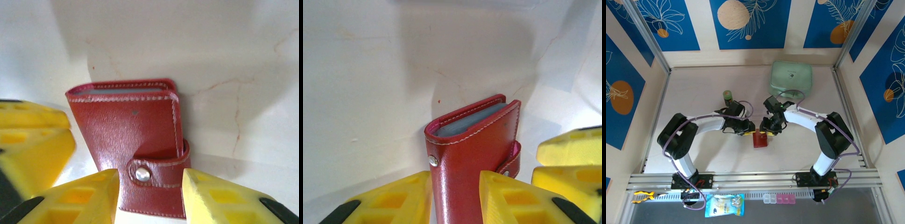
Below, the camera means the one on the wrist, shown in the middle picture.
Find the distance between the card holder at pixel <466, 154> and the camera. 99 mm
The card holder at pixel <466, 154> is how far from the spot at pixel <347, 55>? 72 mm
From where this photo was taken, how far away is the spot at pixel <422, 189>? 71 mm
